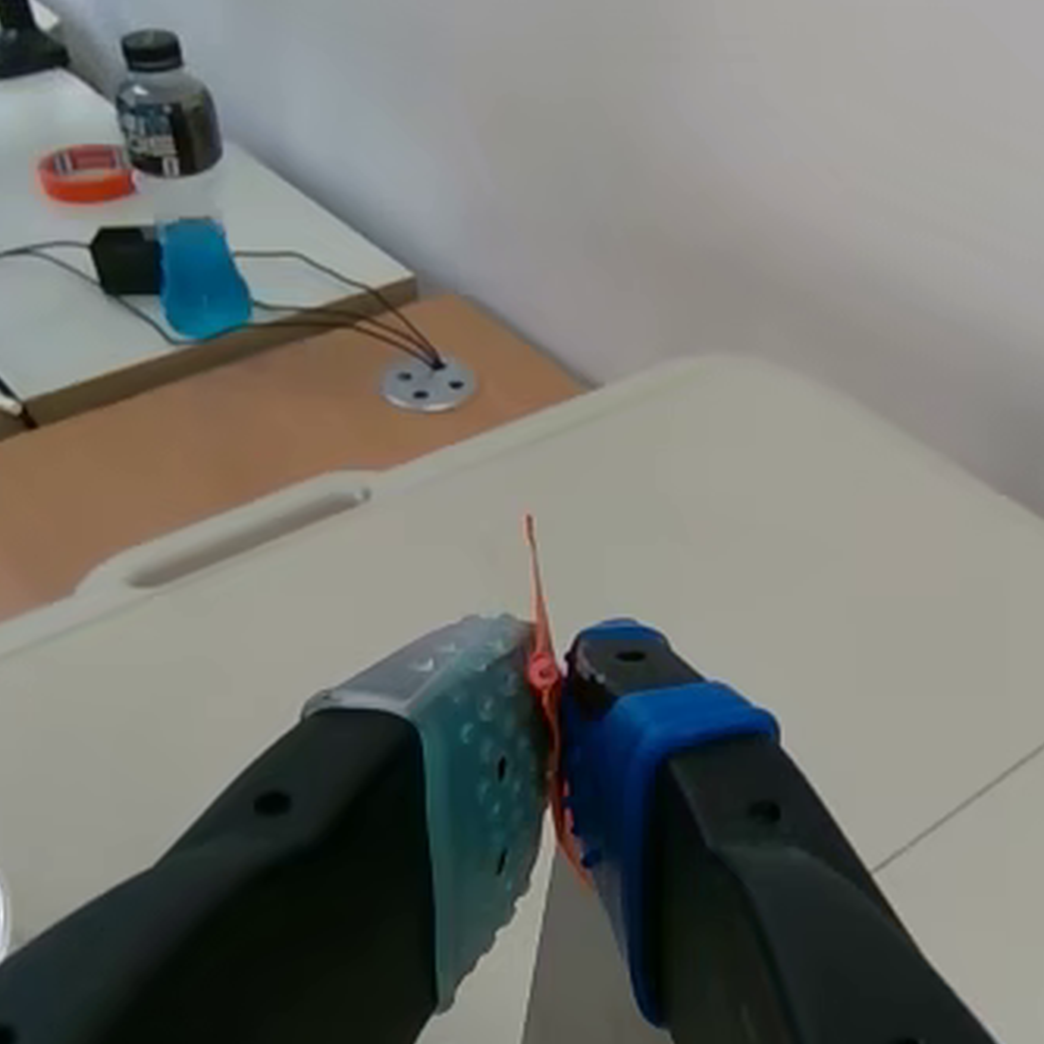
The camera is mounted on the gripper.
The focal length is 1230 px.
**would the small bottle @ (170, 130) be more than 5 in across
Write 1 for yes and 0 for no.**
0

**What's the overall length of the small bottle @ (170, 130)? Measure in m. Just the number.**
0.133

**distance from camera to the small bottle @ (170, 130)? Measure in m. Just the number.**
0.875

